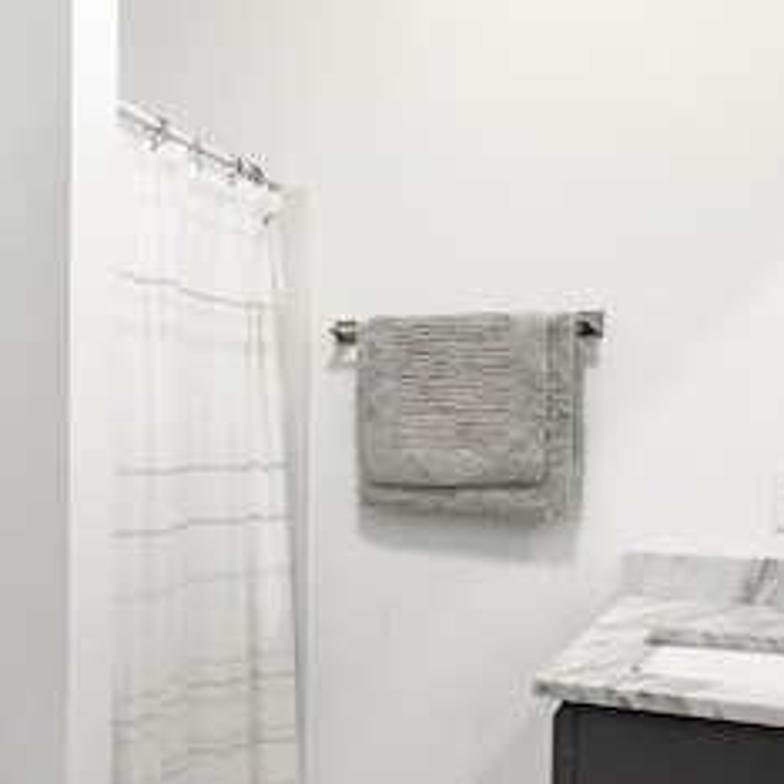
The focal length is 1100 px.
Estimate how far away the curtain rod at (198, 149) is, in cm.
220.5
